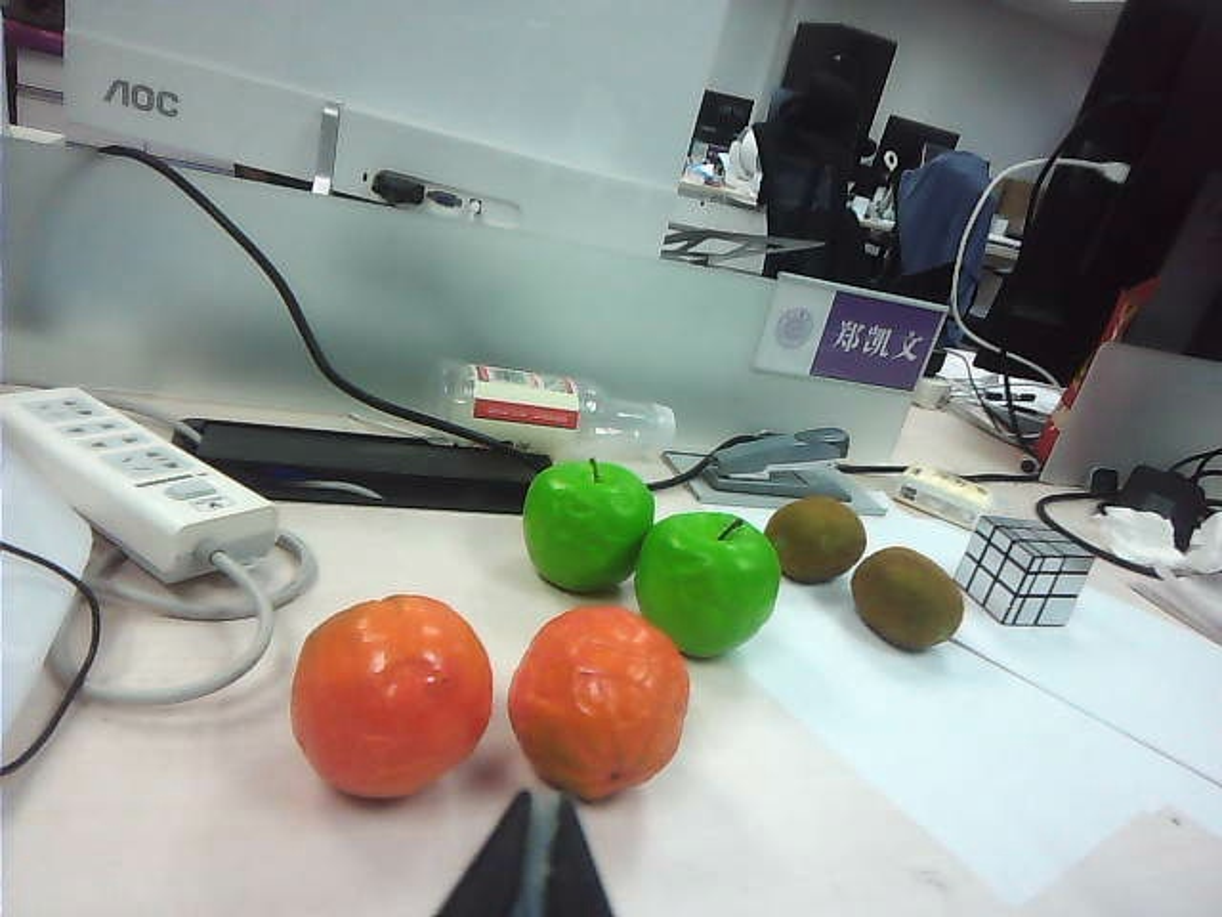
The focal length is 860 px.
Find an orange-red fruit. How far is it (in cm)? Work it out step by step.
Position in the image: (600, 679)
Opposite edges: (557, 787), (642, 618)
Size in the image = sqrt((642 - 557)^2 + (787 - 618)^2) = 189 px
Actual size: about 7.6 cm
Depth = focal length * actual size / size in the image = 860 * 7.6 / 189 = 34.6 cm
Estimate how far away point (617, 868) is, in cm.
34.1
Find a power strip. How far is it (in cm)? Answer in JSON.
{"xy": [167, 507], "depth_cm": 42.2}
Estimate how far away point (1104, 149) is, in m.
1.026
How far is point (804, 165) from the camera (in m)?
2.277
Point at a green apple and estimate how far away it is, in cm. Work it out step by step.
Position in the image: (707, 568)
Opposite edges: (654, 530), (760, 626)
Size in the image = sqrt((760 - 654)^2 + (626 - 530)^2) = 143 px
Actual size: about 7.7 cm
Depth = focal length * actual size / size in the image = 860 * 7.7 / 143 = 46.3 cm
